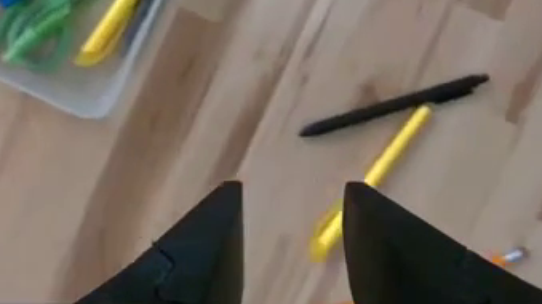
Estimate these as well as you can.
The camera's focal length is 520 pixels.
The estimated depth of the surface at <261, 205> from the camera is 38.2 centimeters.
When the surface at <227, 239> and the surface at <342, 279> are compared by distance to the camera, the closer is the surface at <227, 239>.
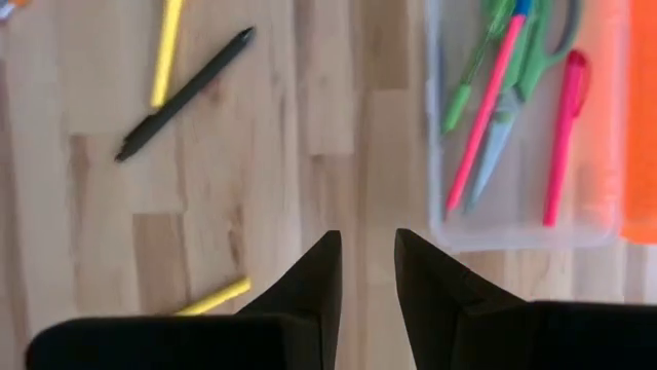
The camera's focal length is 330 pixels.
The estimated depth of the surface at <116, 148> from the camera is 25.7 centimeters.
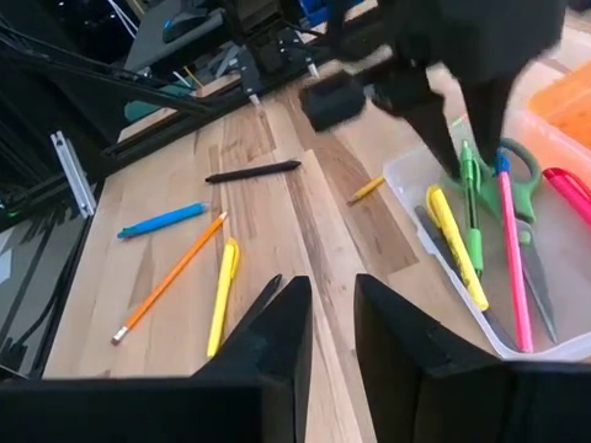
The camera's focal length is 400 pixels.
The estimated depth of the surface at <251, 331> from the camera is 7.1 centimeters.
